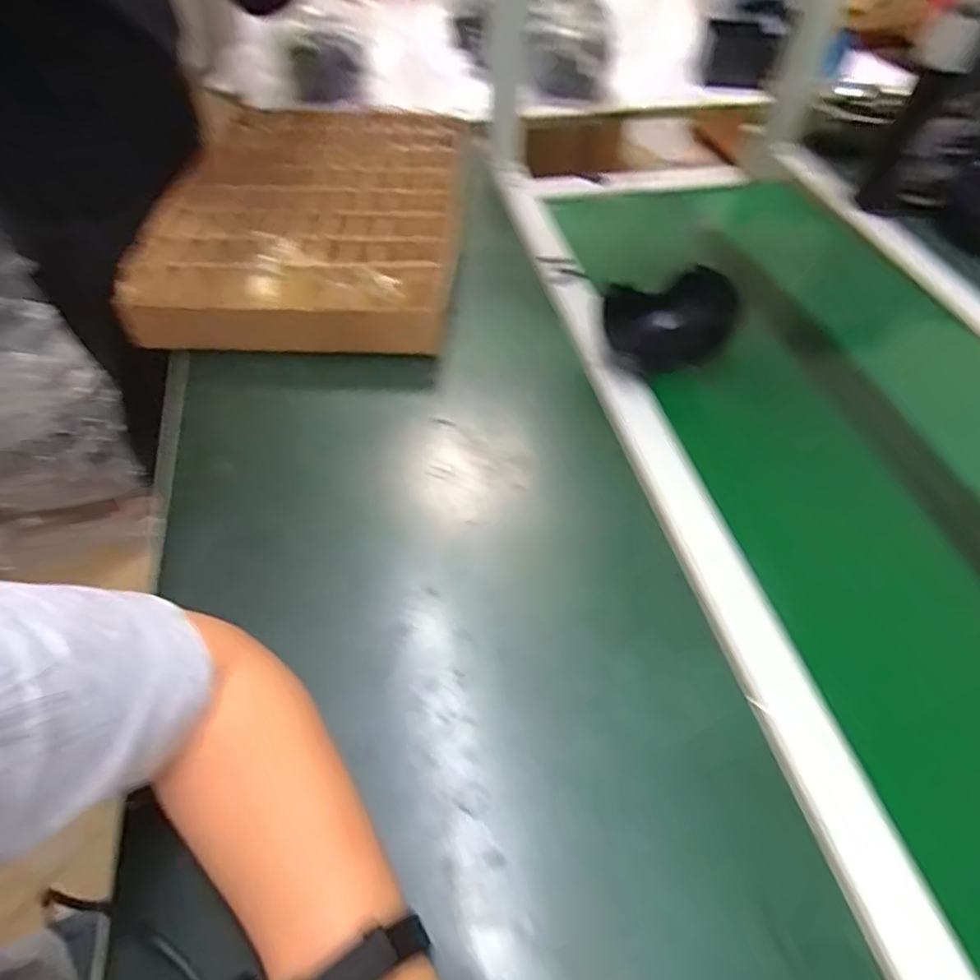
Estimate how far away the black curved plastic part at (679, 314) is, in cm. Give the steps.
Edge pixels: (604, 335), (740, 306)
Physical size ≈ 12.7 cm
Apparent size = √((740 − 604)² + (335 − 306)²) = 139 px
Focal length ≈ 620 px
Depth = focal length × physical size / apparent size = 620 × 12.7 / 139 = 56.6 cm
